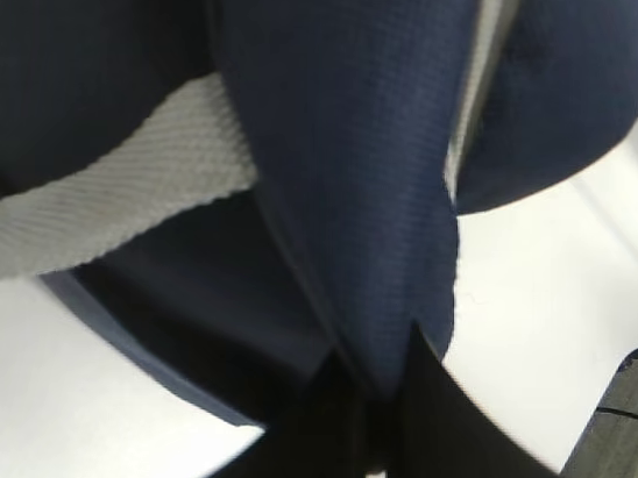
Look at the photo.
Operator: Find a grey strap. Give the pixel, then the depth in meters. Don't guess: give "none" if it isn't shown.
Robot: (128, 194), 0.10 m
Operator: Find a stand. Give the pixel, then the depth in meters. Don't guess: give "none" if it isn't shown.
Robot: none
